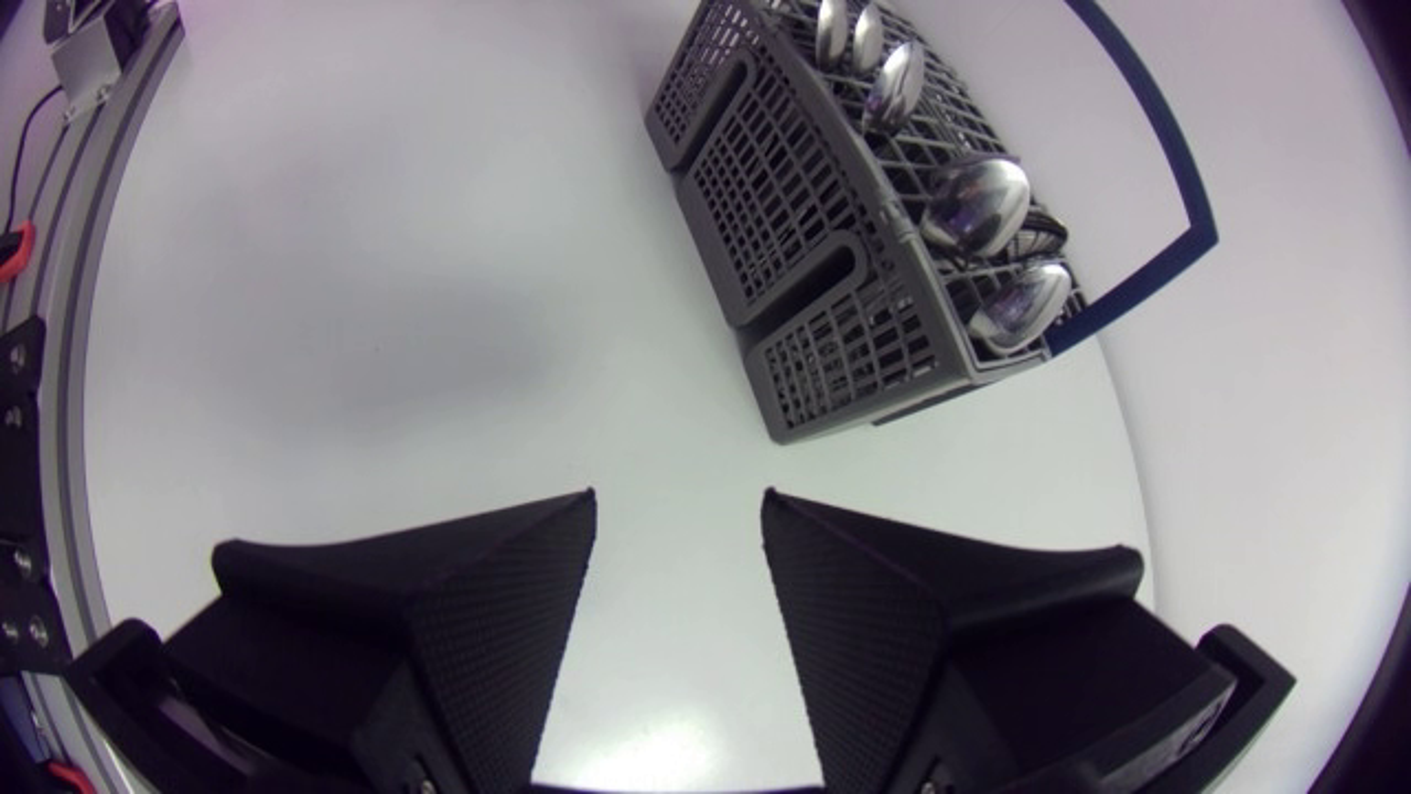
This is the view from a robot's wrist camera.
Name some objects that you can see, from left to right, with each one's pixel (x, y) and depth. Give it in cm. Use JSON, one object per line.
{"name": "gray plastic cutlery basket", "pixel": [803, 223], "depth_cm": 19.5}
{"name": "silver metal spoon", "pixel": [832, 36], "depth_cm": 14.8}
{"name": "silver metal spoon", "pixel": [867, 29], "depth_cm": 15.1}
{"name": "silver metal spoon", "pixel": [900, 82], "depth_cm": 13.7}
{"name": "silver metal spoon", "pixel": [975, 208], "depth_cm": 13.2}
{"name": "silver metal spoon", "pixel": [1019, 312], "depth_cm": 12.9}

